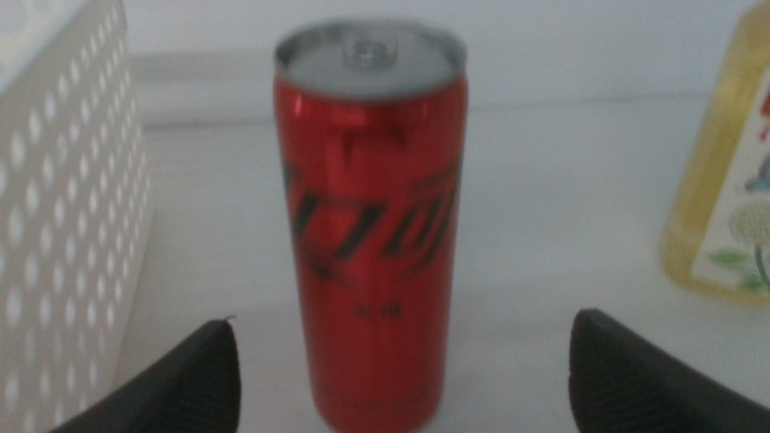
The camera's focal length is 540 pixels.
To point right at the can, I need to shift 9 mm left and 17 mm up.
Ignoring sideways offset, the tea bottle is ahead of the fingertips along the gripper's axis by 136 mm.
The along-axis distance from the fingertips to the can works out to 37 mm.
Relative to the jaws, the side-to-side position of the tea bottle is 149 mm right.
